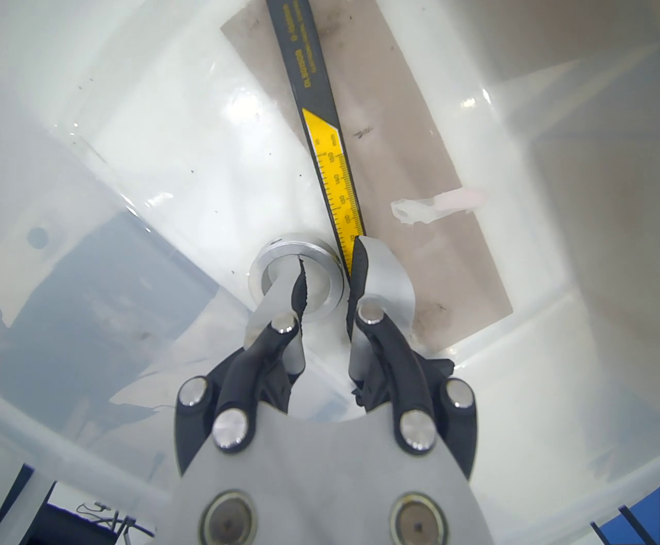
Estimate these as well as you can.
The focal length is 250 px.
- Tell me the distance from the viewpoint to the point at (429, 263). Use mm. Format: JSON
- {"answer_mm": 142}
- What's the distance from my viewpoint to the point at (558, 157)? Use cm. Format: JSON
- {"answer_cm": 12.0}
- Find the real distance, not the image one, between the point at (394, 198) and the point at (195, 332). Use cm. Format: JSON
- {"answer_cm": 14.7}
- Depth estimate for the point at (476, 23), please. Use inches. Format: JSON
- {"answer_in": 3.8}
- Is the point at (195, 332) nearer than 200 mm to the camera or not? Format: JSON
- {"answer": true}
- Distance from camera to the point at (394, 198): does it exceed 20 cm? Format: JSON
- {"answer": false}
